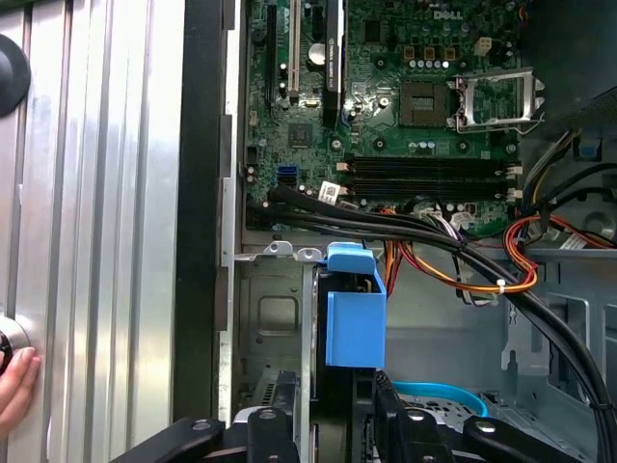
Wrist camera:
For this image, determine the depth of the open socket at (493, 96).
342mm.
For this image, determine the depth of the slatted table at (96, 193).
359mm.
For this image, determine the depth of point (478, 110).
342mm.
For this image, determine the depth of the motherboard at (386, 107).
343mm.
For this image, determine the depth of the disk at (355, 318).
126mm.
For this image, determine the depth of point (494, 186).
334mm.
